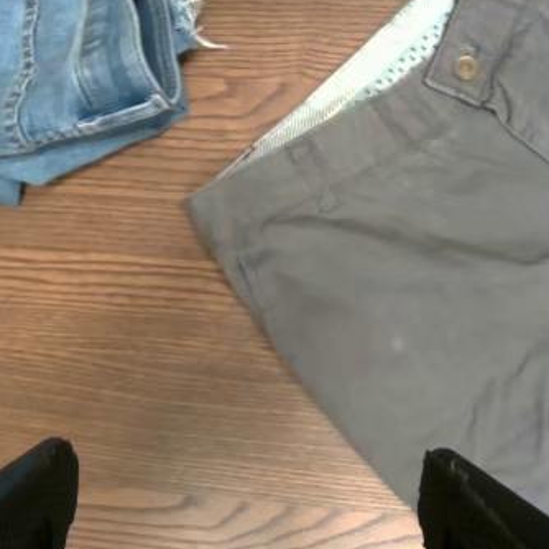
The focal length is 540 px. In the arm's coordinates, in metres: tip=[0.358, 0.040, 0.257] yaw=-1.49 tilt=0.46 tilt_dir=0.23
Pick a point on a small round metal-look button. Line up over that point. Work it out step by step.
Small round metal-look button: at (470, 64)
Spot straight below the gripper: (279, 327)
Gap right in the image ≈ 0.123 m
Gap up in the image ≈ 0.173 m
Image right, in the arm's axes = (cos(yaw), sin(yaw)) = (cos(-1.49), sin(-1.49)) = (0.081, -0.997)
Image up, in the arm's axes = (-sin(yaw), cos(yaw)) = (0.997, 0.081)
Move = gap right × image right + gap up × image up = 0.123 × (0.081, -0.997) + 0.173 × (0.997, 0.081) = (0.182, -0.109) m
New position = tip + move = (0.358, 0.040) + (0.182, -0.109) = (0.540, -0.069) m
Length of the move = √(0.182² + (-0.109)²) = 0.212 m
Already lined up (within 0.02 m)? 0.212 ≥ 0.02, so no
